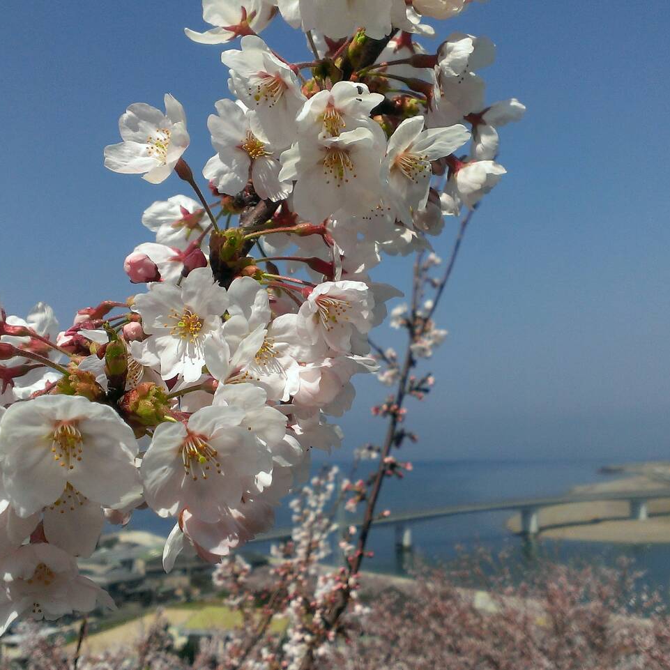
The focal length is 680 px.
What is the depth value of the white cherry blossom flower located at (65,453), in centimeters? Round it.
Answer:
~15 centimeters
how far away is the blossom stem located at (200,195) from the camera in this shot
(in centimeters) Round it.
Answer:
~17 centimeters
